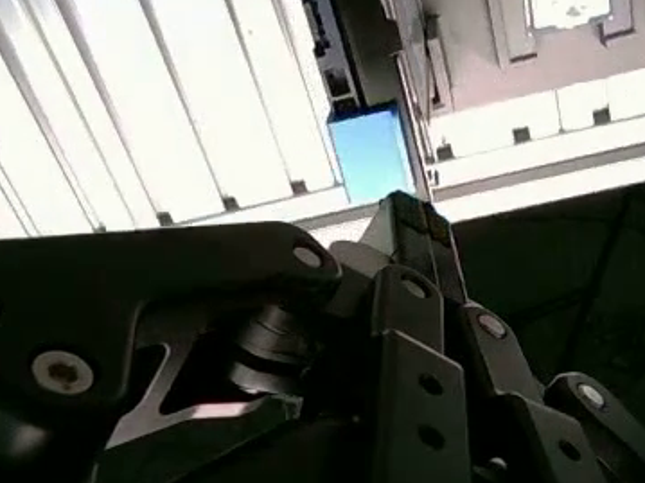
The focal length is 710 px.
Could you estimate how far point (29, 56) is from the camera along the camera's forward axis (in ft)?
1.213

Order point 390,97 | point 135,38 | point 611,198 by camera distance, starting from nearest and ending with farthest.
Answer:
point 390,97 < point 135,38 < point 611,198

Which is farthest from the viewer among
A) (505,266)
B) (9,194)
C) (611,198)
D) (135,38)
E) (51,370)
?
(505,266)

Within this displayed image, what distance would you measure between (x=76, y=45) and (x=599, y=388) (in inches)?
12.66

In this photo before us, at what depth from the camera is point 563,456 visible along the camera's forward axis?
0.291 feet

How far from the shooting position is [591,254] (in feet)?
4.254

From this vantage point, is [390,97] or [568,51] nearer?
[390,97]

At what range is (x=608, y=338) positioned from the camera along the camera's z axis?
1.376 metres

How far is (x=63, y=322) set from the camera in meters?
0.079

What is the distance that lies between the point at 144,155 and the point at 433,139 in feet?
0.503

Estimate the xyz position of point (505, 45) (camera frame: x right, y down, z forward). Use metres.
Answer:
(0.083, -0.088, 0.322)

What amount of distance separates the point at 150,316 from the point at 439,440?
0.129 feet

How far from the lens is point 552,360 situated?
4.619 ft

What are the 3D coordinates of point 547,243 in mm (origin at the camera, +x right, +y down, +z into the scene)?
(416, 4, 1296)

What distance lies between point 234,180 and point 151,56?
0.244 feet

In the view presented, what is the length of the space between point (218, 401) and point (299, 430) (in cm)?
2.5

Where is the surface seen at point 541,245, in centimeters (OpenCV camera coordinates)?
(40.7, 0.7, 129.9)

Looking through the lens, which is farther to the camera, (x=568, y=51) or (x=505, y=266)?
(x=505, y=266)

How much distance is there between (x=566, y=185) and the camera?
36.9 centimetres

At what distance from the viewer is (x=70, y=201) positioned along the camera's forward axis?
0.408m

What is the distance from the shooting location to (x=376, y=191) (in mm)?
210

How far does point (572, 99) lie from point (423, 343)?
276 millimetres

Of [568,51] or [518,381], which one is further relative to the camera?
[568,51]
